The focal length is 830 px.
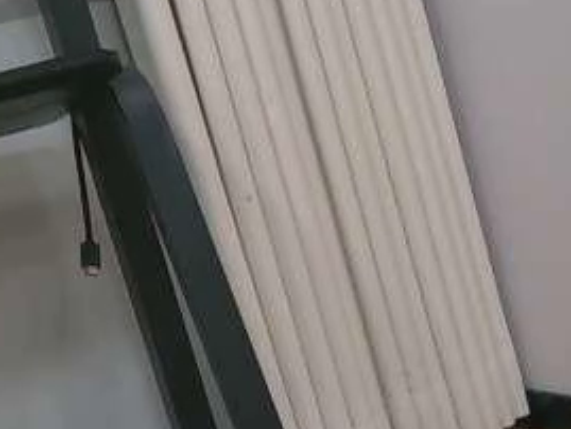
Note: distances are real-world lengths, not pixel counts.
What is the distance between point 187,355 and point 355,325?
0.710 feet

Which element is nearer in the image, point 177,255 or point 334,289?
point 177,255

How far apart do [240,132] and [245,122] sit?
1.2 cm

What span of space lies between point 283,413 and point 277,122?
1.070 feet

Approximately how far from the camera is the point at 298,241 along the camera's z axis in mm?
955

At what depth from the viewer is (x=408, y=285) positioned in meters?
1.03

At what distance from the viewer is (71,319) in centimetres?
96.5

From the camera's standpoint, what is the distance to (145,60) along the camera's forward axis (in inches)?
36.41

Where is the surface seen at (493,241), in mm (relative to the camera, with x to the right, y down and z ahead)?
(267, 38, 1116)

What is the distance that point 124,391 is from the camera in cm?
99.2

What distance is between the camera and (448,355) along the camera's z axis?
3.453 ft

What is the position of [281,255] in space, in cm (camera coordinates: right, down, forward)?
(-0.6, 4.8, 94.1)

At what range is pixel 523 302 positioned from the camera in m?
1.11

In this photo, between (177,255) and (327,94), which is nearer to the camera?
(177,255)

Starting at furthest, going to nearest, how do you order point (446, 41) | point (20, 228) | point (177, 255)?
point (446, 41) > point (20, 228) > point (177, 255)

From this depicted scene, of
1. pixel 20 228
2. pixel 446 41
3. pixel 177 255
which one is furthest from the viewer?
pixel 446 41

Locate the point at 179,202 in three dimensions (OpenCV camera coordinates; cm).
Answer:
(-9.6, -0.9, 74.5)

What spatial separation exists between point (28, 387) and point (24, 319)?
8.0 cm

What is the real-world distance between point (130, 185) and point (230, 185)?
11.4 cm

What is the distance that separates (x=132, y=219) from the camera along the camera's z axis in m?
0.86

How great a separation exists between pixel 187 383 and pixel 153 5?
1.320 ft

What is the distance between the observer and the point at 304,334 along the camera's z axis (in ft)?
3.12
